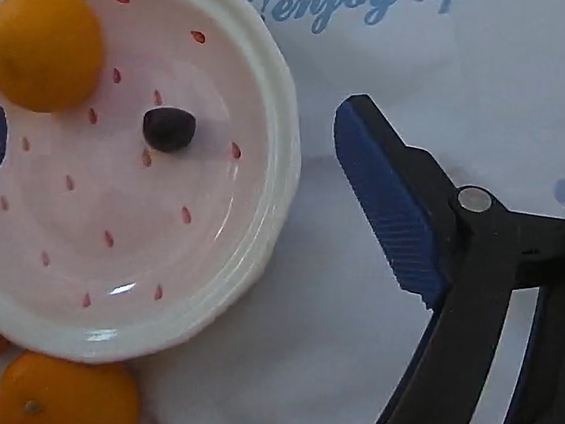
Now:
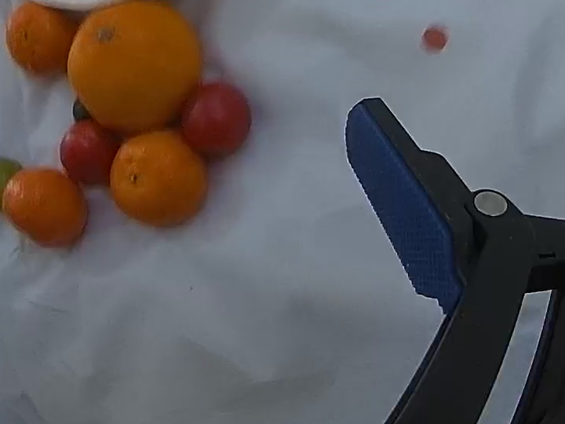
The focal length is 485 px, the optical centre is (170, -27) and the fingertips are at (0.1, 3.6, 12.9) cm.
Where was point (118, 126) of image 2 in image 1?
out of view
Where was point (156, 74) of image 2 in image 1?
out of view
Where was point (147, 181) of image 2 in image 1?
out of view
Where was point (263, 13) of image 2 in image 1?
[218, 398]
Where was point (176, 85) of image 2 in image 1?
out of view
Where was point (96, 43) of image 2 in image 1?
[21, 413]
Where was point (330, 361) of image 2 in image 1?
out of view
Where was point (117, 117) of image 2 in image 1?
out of view
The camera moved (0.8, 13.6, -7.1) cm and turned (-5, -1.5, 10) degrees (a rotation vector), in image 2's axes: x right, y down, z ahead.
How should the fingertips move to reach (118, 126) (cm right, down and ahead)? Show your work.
Same point in image 1: out of view, so can't triangulate
Depth by eye ≈ 21.2 cm
Right of the camera ≈ -2.3 cm
Down from the camera ≈ 7.0 cm
From the fingertips = (right, down, depth) - fingertips = (-2.3, 7.0, 21.2) - (0.1, 3.6, 12.9) = (-2.4, 3.4, 8.3) cm
If I closed now, would that point be between the fingertips? no
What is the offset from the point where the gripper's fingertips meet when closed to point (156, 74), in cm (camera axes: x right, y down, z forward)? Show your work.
Same point in image 1: out of view, so can't triangulate
Depth by eye ≈ 20.4 cm
Right of the camera = (x - centre x) · depth / focal length = (156 - 170) · 20.4 / 485 = -0.6 cm
Down from the camera = (y - centre y) · depth / focal length = (74 - (-27)) · 20.4 / 485 = 4.2 cm
From the fingertips = (right, down, depth) - fingertips = (-0.6, 4.2, 20.4) - (0.1, 3.6, 12.9) = (-0.7, 0.6, 7.5) cm
If I closed now, would that point be between the fingertips? no
